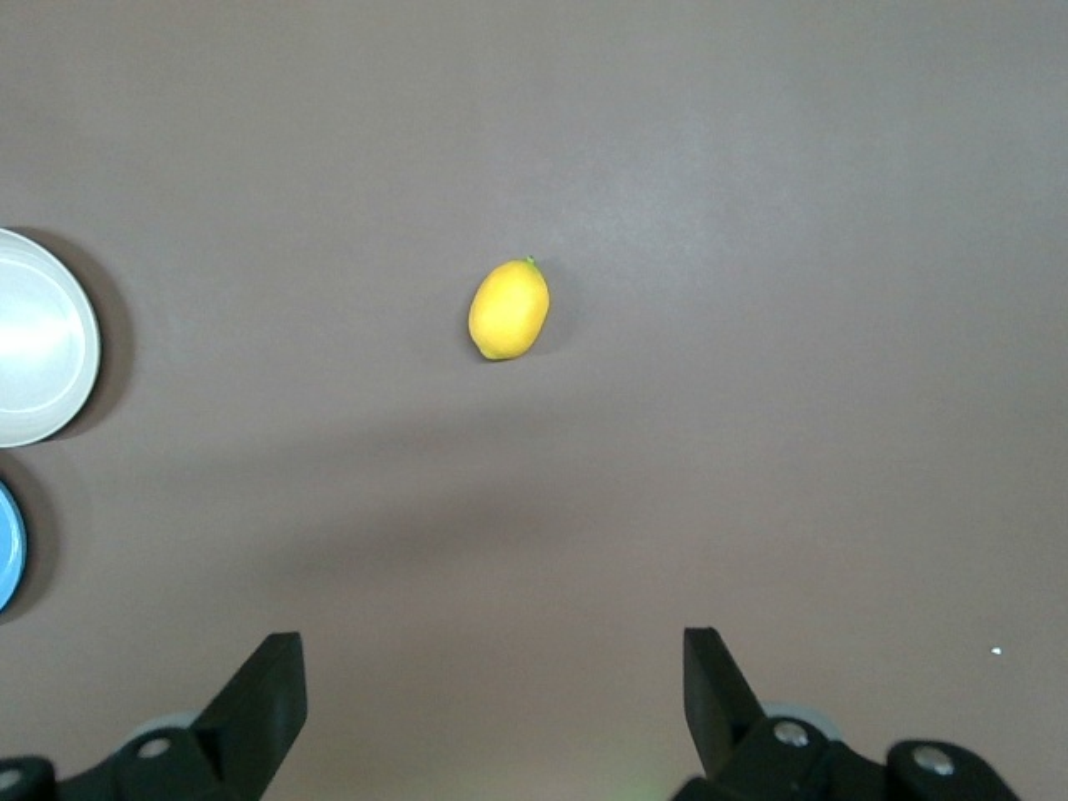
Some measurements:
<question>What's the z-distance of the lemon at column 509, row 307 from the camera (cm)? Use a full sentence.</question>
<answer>The lemon at column 509, row 307 lies at roughly 52.7 centimetres from the camera.</answer>
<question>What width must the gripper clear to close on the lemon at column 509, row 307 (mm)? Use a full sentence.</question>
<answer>The real-world width of the lemon at column 509, row 307 is close to 73 millimetres.</answer>
